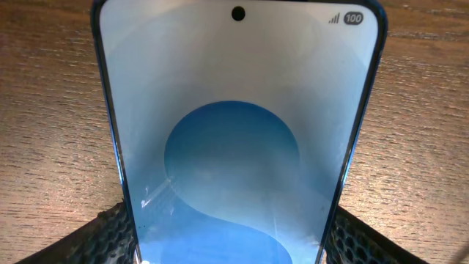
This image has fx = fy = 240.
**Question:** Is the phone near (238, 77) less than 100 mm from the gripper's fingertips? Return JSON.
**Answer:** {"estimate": true}

